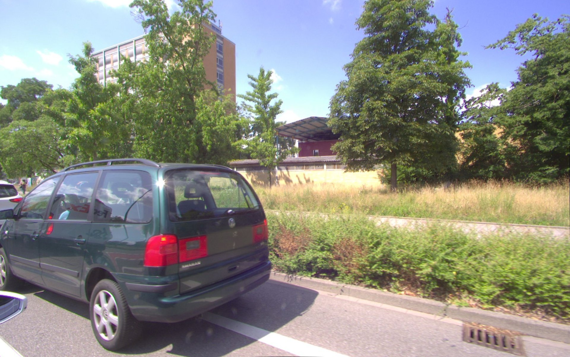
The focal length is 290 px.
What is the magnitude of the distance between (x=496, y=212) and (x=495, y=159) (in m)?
14.7

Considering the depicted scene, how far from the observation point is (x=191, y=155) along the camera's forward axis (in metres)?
20.8

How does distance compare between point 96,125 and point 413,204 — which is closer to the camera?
point 96,125

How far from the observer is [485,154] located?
21.8 meters

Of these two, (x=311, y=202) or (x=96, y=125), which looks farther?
(x=311, y=202)

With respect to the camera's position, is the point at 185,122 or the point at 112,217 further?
the point at 185,122

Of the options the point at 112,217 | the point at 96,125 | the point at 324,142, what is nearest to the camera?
the point at 112,217

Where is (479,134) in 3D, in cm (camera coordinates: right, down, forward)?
(1285, -315, 1931)

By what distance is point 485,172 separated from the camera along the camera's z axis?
72.0ft

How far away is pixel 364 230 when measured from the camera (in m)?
4.41

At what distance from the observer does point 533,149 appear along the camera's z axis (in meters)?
18.9

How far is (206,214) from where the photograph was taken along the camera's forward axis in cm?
413

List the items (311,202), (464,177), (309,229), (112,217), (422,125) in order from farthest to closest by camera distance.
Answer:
(464,177), (422,125), (311,202), (309,229), (112,217)

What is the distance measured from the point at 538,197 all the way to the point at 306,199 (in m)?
8.22

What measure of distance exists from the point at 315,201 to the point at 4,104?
74350 mm

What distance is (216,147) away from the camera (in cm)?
2254

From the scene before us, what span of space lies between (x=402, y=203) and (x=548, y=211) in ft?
14.4

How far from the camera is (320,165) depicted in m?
27.9

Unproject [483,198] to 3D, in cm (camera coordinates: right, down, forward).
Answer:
(704, 50, 1036)

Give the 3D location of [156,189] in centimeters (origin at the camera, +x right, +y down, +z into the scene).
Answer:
(-114, 5, 257)

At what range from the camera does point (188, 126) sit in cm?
2220

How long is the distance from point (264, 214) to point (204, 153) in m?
23.2

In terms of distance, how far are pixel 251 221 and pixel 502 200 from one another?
34.7 ft
